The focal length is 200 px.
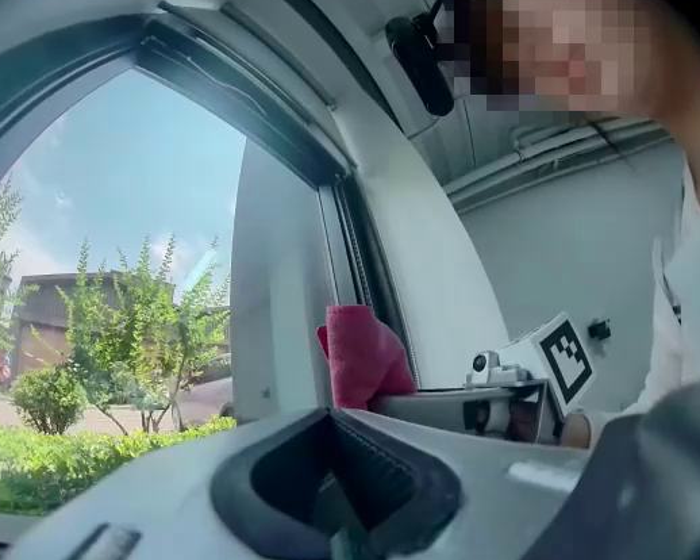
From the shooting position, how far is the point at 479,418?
11.3 cm

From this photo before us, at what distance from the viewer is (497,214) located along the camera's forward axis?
74.04 inches

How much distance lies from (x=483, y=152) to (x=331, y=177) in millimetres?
1996

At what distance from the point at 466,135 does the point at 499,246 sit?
105.9cm

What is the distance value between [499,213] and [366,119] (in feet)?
5.919

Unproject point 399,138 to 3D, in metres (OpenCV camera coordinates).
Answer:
(0.185, -0.511, 0.675)

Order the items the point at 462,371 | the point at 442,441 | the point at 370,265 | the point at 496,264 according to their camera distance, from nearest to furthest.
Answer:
the point at 442,441
the point at 462,371
the point at 370,265
the point at 496,264

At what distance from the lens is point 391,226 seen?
0.602 meters

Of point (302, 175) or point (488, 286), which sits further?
point (302, 175)

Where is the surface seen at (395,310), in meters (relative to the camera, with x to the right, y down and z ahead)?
(0.113, 0.074, 0.502)

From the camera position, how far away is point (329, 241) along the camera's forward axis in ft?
1.963

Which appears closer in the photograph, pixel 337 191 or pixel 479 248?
pixel 337 191

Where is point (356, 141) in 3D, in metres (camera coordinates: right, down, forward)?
(0.036, -0.585, 0.794)

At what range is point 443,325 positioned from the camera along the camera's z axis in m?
0.454

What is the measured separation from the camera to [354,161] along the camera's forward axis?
0.689m

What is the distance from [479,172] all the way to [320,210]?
1.797 m

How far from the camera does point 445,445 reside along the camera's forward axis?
58 millimetres

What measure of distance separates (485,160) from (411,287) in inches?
87.61

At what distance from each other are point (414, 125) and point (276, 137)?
1.262 metres

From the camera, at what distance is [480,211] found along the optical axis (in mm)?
1986

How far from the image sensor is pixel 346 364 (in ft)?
0.426

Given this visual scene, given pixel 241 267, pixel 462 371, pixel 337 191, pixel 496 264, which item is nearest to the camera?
pixel 462 371

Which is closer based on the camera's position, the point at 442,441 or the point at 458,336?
the point at 442,441
